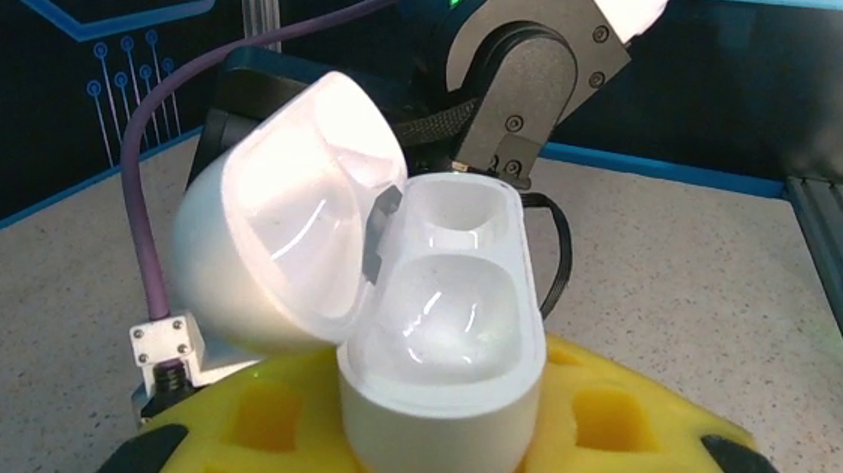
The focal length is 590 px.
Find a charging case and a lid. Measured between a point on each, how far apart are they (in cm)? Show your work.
Charging case: pixel (308, 244), depth ≈ 6.2 cm
Lid: pixel (278, 225), depth ≈ 5.9 cm
Difference across the image ≈ 0.3 cm
Depth difference = 6.2 - 5.9 = 0.3 cm
Distance = √(difference across the image² + depth difference²) = √(0.3² + 0.3²) = 0.4 cm
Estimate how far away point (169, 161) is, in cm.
68.0
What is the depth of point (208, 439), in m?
0.061
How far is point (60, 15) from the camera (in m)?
0.597
